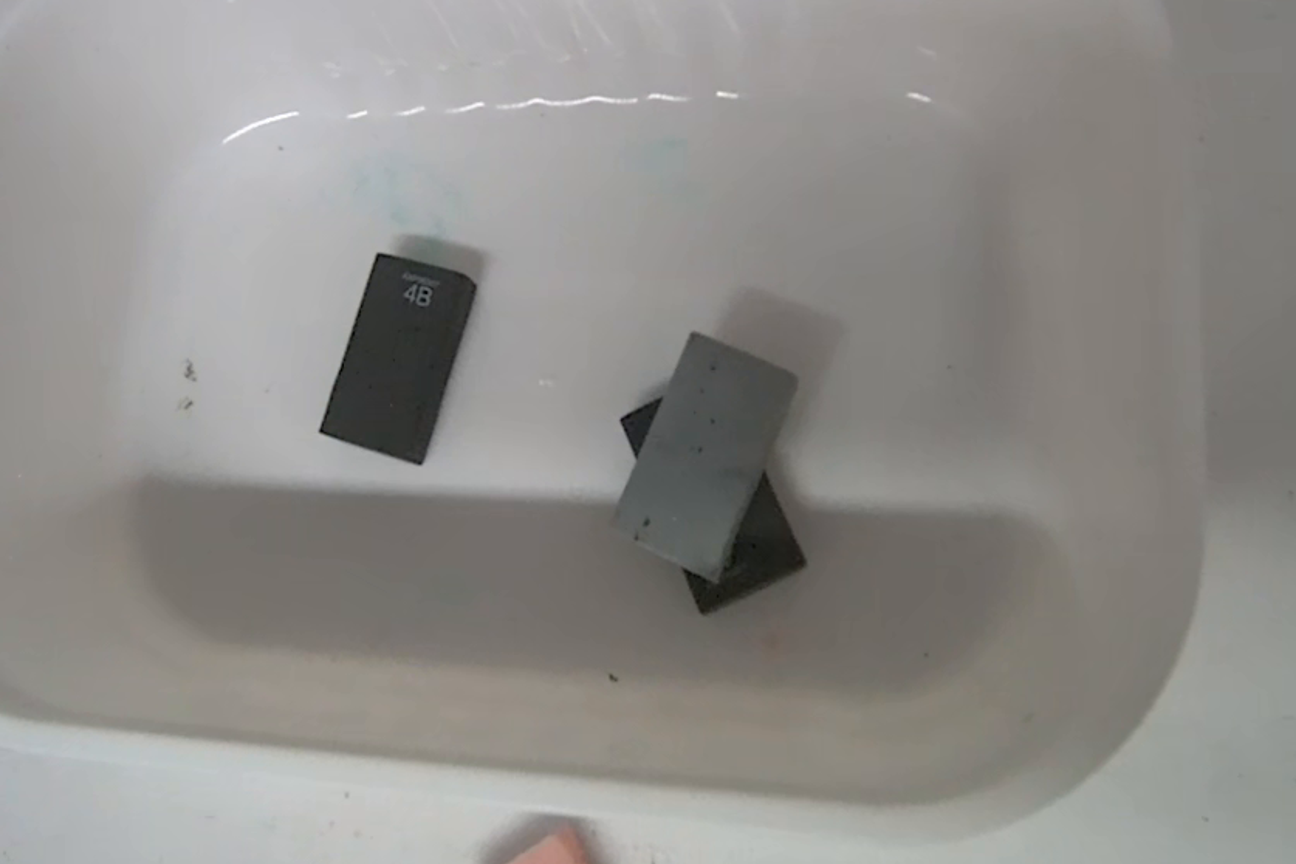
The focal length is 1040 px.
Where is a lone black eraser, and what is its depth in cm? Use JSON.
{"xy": [395, 355], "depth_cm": 25.0}
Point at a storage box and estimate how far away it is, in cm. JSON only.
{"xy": [37, 316], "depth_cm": 24.5}
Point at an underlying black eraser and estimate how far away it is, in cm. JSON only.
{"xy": [740, 564], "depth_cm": 22.4}
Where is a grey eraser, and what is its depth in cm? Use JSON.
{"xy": [708, 446], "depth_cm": 22.0}
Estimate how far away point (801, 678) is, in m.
0.225
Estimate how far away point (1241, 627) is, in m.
0.211
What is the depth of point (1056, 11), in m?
0.196
